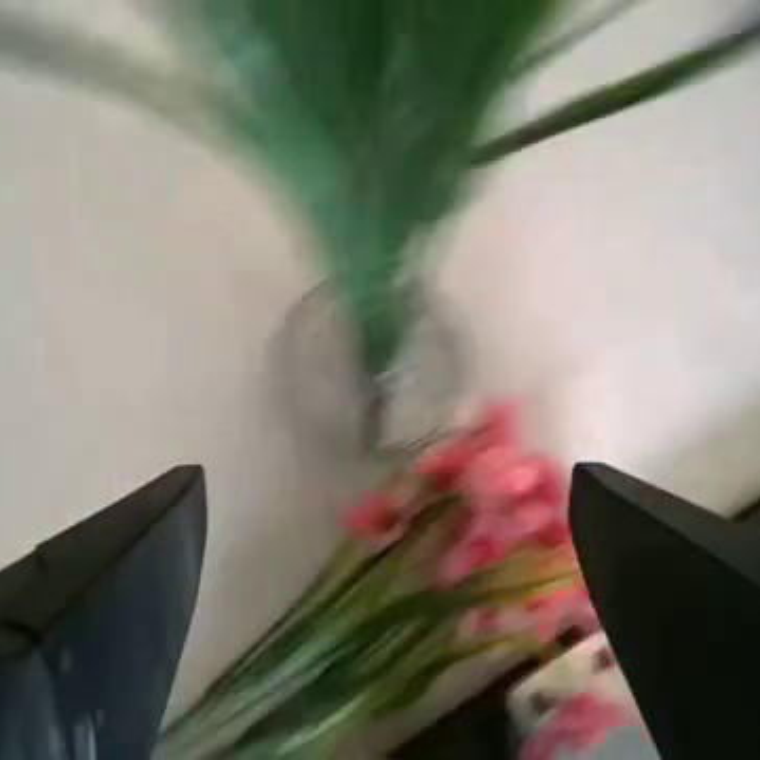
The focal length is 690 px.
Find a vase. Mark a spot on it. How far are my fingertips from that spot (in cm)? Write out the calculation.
Where the fingertips would meet: pixel (399, 494), depth ≈ 10.9 cm
Vase: pixel (366, 414), depth ≈ 29.9 cm
Ahead = object depth - fingertip depth = 29.9 - 10.9 = 19.0 cm
Right of the fingertips ≈ 0.4 cm
Down from the fingertips ≈ -0.2 cm
Distance = sqrt(ahead^2 + right^2 + down^2) = sqrt(19.0^2 + 0.4^2 + (-0.2)^2) = 19.0 cm
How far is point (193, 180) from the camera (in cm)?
32.2
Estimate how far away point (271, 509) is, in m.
0.291
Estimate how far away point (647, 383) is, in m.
0.302
